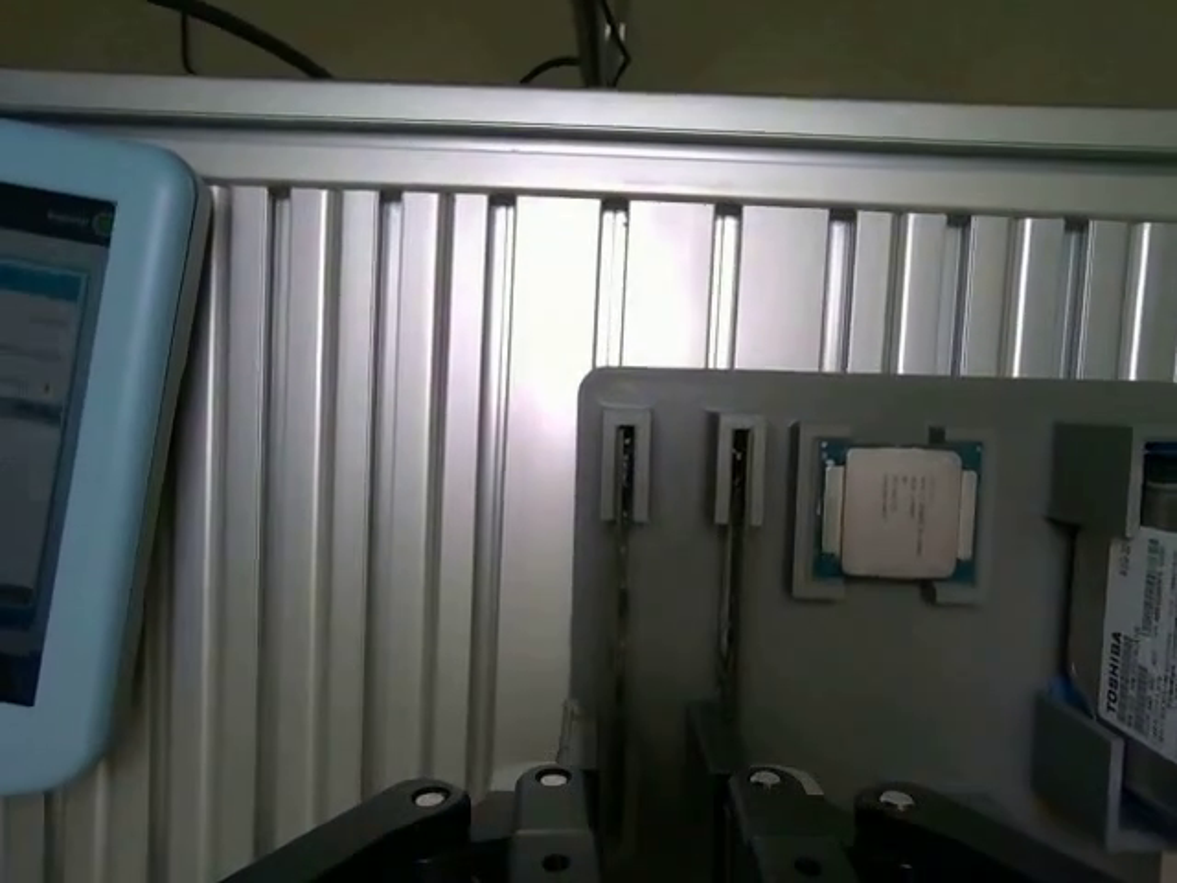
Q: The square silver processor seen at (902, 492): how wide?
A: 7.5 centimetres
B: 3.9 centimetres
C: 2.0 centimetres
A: B
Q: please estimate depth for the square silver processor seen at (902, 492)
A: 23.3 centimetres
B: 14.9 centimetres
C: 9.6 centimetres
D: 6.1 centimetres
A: A
